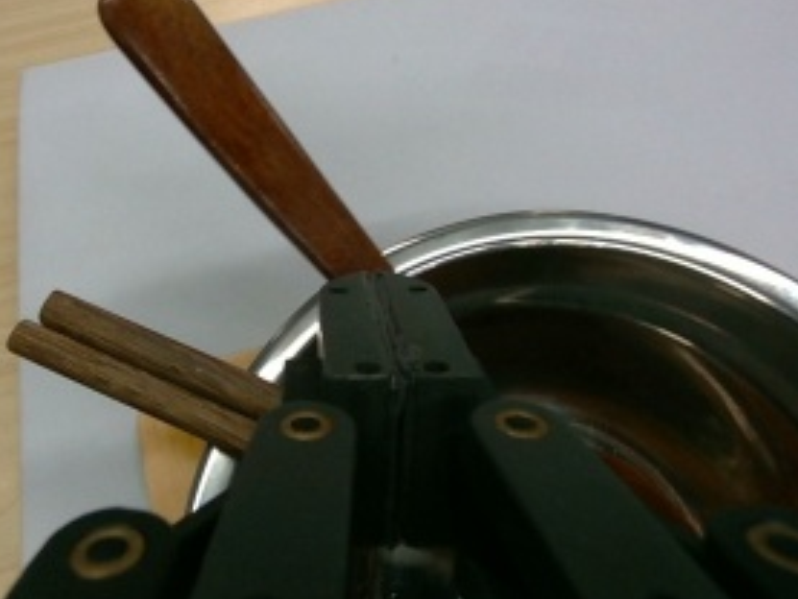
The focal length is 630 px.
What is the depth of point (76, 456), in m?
0.17
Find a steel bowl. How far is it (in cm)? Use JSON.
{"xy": [741, 398], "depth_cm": 12.6}
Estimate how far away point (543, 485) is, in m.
0.06
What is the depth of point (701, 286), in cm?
12.1
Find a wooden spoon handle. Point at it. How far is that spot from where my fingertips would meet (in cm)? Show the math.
Where the fingertips would meet: at (374, 321), depth: about 11.4 cm
Wooden spoon handle: at (162, 33), depth: about 11.3 cm
Ahead = object depth - fingertip depth = 11.3 - 11.4 = -0.1 cm
Right of the fingertips: about -3.8 cm
Down from the fingertips: about -5.2 cm
Straight-line distance = sqrt(ahead^2 + right^2 + down^2) = sqrt((-0.1)^2 + (-3.8)^2 + (-5.2)^2) = 6.4 cm
